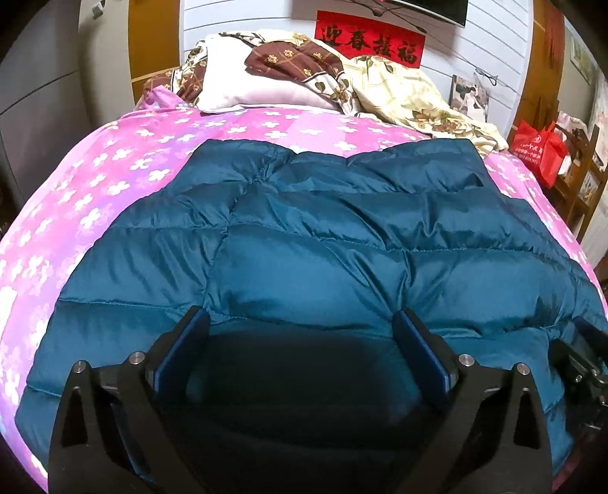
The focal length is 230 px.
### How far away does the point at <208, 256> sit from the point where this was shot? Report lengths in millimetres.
About 122mm

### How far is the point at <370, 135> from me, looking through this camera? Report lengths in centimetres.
About 44.8cm

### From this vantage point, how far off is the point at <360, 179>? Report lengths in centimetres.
About 15.6cm

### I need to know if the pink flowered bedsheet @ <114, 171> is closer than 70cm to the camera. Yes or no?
Yes

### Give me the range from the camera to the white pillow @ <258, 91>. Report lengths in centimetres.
About 51.9cm

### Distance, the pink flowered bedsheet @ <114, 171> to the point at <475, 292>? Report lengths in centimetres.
About 50.3cm

